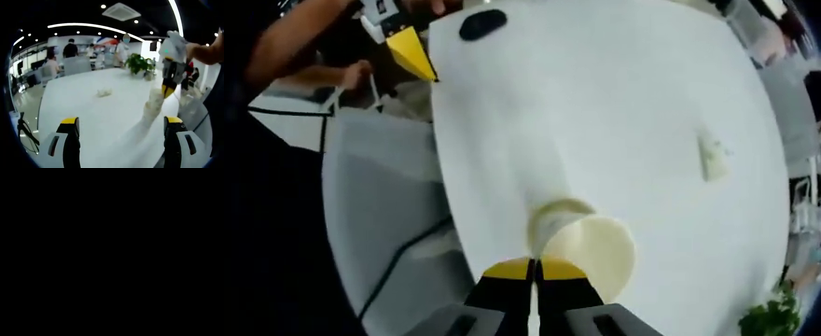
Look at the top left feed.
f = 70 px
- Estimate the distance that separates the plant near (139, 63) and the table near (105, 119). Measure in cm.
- 67.7 cm.
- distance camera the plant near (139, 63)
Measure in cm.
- 78.2 cm.
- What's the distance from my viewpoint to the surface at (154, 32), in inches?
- 136.7 in.
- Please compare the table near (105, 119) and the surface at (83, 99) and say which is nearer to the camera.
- The table near (105, 119).
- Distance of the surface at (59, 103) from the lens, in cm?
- 34.9 cm.
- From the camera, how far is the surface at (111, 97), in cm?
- 49.2 cm.
